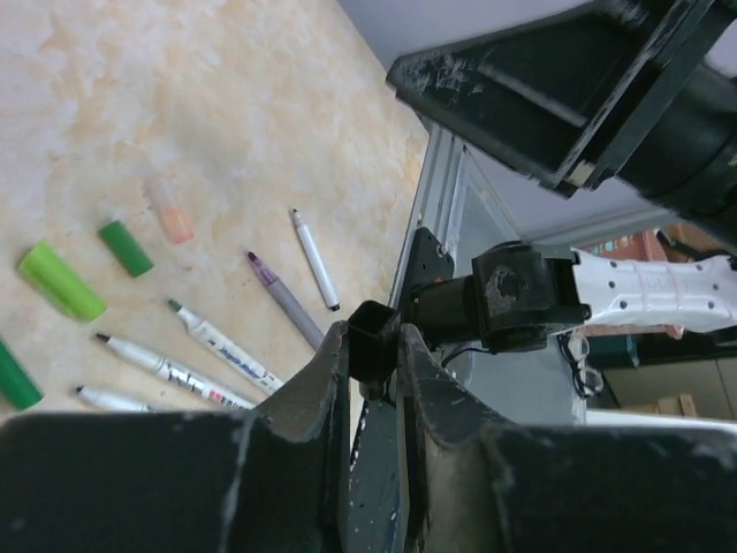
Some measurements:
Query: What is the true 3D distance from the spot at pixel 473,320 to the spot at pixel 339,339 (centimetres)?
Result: 28.3 cm
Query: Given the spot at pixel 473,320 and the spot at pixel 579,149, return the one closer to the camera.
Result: the spot at pixel 579,149
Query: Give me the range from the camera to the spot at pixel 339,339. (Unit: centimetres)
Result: 12.6 cm
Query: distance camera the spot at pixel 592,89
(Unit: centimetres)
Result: 16.8 cm
